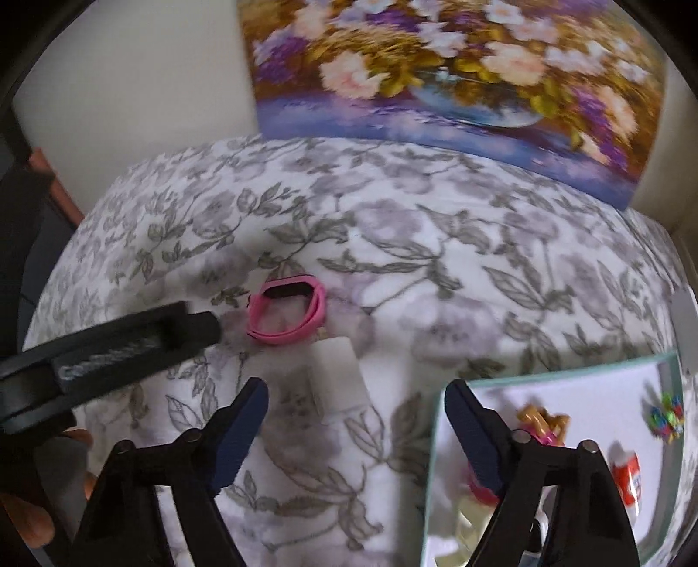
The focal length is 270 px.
Horizontally, relative to the white charger block at (340, 391), is the flower painting left or right in the picture? Format: JSON
Answer: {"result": "right"}
in the photo, does the white charger block at (340, 391) have to go down or up to get to the flower painting? Format: JSON
Answer: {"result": "up"}
Check this for me: is the white charger block at (340, 391) narrower than 5.4 cm? Format: JSON
Answer: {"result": true}
Quick one: is the flower painting closer to the lens than the white charger block at (340, 391), or farther? Format: JSON
Answer: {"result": "farther"}
